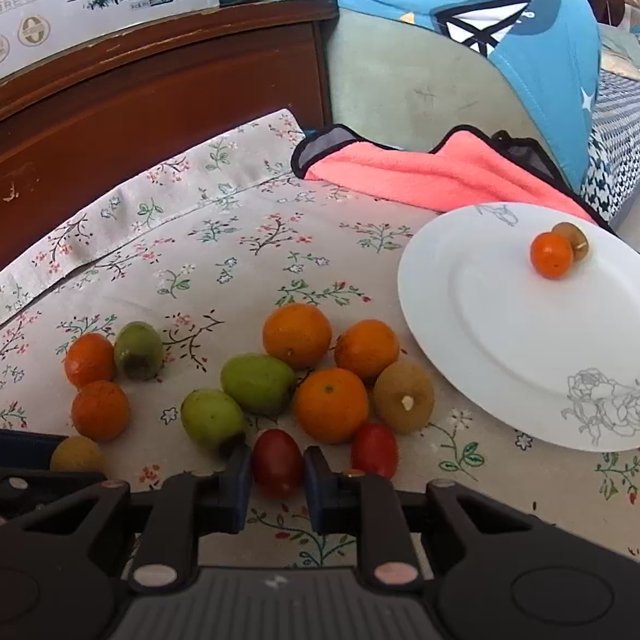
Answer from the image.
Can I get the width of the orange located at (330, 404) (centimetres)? 3.1
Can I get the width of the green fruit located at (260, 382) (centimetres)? 3.4
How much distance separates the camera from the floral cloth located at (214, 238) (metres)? 0.301
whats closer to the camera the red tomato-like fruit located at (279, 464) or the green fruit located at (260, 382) red tomato-like fruit
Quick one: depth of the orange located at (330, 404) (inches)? 6.5
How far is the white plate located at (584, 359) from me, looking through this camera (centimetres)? 17.6
